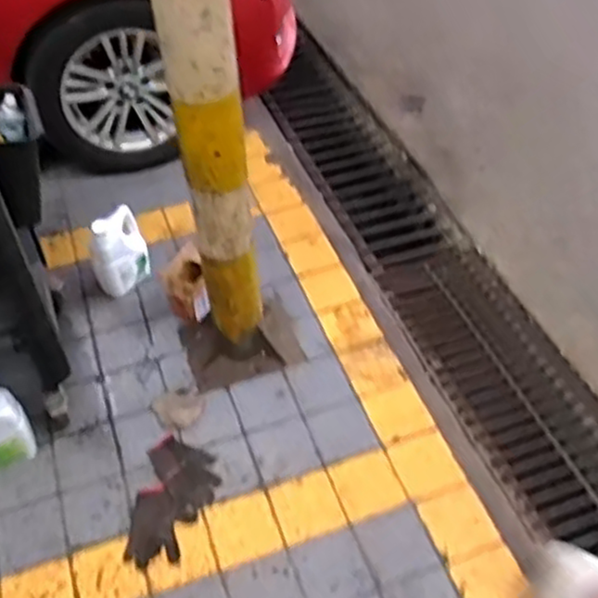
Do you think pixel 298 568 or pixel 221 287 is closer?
pixel 298 568

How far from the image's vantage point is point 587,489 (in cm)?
169.6

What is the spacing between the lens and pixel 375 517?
1599mm

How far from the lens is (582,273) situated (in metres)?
2.05

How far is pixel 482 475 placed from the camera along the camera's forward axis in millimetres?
1703

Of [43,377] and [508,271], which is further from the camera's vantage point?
[508,271]

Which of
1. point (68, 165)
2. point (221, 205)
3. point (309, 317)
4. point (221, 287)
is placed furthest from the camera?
point (68, 165)

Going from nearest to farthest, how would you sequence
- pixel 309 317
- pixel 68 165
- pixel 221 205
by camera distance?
pixel 221 205, pixel 309 317, pixel 68 165

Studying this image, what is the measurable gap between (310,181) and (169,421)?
3.406 ft

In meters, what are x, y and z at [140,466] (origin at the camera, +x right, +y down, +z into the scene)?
(-0.375, 0.397, 1.673)

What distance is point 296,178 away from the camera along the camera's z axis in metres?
2.41

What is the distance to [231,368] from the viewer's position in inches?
74.26

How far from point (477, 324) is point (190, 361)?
81.4cm

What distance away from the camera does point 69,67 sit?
215.6cm

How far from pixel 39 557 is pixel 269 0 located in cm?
182.7

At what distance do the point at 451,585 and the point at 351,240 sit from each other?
1.08 metres

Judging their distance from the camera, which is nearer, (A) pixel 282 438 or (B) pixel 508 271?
(A) pixel 282 438

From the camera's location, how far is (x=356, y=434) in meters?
1.77

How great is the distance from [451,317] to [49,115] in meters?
1.40

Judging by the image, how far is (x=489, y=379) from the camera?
6.331 feet

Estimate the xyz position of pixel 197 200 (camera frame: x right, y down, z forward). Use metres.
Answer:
(-0.218, -0.210, 1.504)

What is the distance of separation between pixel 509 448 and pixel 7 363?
121.8cm

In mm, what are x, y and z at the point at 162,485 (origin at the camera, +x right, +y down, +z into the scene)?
(-316, 431, 1640)
